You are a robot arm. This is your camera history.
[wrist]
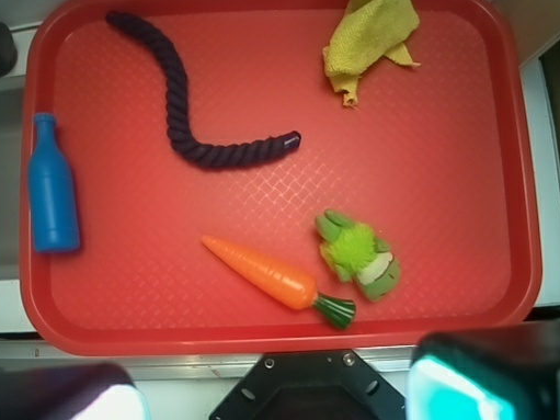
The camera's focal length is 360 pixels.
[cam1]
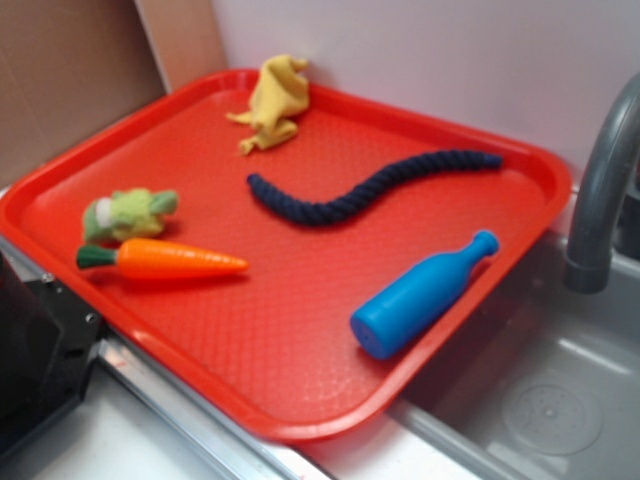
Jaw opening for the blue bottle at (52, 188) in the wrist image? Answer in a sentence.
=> The true width of the blue bottle at (52, 188) in the wrist image is 0.03 m.
